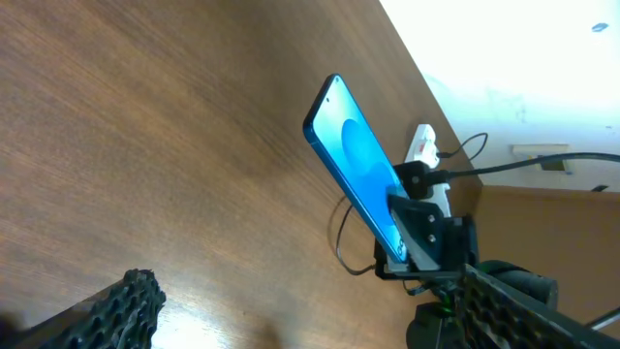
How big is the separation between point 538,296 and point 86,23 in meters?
0.530

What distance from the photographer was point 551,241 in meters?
0.911

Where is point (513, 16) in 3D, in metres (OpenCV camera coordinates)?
(0.373, -0.290, 0.570)

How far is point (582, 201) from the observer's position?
36.13 inches

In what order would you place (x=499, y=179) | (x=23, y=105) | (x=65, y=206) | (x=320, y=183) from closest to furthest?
1. (x=23, y=105)
2. (x=65, y=206)
3. (x=320, y=183)
4. (x=499, y=179)

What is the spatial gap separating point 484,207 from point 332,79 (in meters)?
1.034

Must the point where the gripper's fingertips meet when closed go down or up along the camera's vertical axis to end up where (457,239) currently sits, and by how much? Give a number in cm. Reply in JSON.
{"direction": "down", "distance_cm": 2.9}

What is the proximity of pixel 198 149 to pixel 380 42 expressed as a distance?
1.503 feet

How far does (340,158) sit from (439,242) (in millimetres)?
145

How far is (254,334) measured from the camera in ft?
1.621

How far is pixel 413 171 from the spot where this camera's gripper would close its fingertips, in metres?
0.290

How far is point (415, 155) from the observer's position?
28.79 inches

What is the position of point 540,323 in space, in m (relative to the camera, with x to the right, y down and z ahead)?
(0.046, 0.030, 0.063)

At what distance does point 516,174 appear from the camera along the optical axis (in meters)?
0.967

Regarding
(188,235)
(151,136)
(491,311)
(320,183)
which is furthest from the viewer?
(320,183)

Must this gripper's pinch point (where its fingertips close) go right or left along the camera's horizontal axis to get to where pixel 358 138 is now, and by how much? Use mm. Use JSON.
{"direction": "right", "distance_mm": 38}

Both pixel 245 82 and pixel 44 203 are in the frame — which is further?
pixel 245 82

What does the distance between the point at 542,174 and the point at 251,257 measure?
89.4 cm

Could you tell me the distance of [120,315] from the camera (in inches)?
3.03

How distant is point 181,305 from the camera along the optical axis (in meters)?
0.413

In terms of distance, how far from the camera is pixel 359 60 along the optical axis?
0.621 meters

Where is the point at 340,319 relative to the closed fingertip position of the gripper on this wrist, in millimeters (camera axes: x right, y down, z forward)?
(61, 257, 536)

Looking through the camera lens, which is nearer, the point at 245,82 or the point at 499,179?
the point at 245,82

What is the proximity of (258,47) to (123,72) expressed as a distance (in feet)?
0.626

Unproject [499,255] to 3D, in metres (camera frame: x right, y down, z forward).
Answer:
(0.586, 0.249, 0.969)

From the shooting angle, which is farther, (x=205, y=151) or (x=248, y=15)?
(x=248, y=15)

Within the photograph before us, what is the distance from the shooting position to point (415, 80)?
2.502 feet
